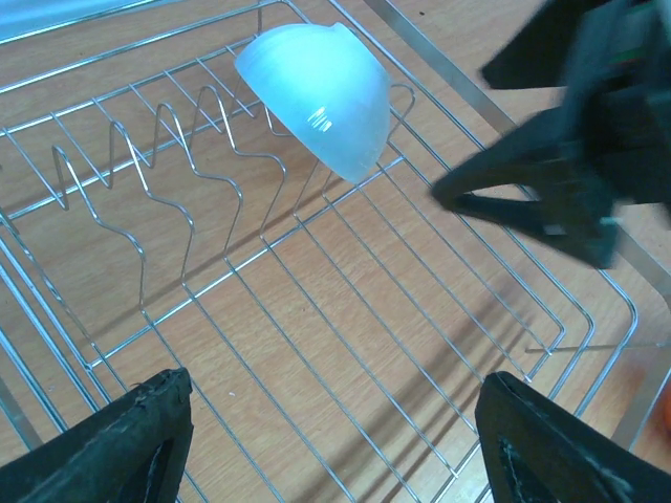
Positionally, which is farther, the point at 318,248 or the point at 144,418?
the point at 318,248

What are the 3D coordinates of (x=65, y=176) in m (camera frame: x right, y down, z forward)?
(-0.196, -0.053, 0.298)

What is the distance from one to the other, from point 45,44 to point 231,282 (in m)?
0.258

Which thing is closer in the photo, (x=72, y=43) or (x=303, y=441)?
(x=303, y=441)

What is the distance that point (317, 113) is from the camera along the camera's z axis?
0.770 feet

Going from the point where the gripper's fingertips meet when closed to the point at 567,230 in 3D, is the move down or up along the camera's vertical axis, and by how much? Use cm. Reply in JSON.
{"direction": "up", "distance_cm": 4.1}

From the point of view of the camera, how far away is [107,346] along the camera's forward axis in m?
0.261

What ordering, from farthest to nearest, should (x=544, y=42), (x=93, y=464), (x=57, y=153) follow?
(x=57, y=153)
(x=544, y=42)
(x=93, y=464)

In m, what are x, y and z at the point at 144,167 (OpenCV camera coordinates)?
(-0.146, -0.063, 0.318)

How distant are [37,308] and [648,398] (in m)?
0.361

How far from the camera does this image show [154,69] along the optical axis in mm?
356

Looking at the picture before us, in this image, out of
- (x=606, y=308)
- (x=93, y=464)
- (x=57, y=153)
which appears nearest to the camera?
(x=93, y=464)

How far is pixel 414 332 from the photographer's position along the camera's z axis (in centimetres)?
31.8

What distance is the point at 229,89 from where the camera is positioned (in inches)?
14.36

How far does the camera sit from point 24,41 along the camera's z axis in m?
0.335

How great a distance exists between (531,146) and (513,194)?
29.7 cm

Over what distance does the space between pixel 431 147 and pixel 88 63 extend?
313 mm

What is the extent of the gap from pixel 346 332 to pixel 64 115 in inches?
10.85

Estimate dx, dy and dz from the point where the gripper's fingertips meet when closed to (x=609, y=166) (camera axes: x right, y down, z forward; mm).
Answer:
(91, -61, 39)

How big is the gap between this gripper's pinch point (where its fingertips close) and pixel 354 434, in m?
0.204

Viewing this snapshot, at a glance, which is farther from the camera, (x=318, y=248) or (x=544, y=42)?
(x=318, y=248)

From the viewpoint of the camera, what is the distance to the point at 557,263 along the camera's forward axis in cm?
38.2

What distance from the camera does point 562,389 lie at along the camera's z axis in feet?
1.082

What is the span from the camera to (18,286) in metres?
0.261

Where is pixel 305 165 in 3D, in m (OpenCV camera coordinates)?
(-0.023, -0.072, 0.356)

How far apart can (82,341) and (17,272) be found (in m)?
0.063

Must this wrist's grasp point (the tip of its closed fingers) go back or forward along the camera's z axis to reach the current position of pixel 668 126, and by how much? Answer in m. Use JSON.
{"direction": "forward", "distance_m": 0.018}
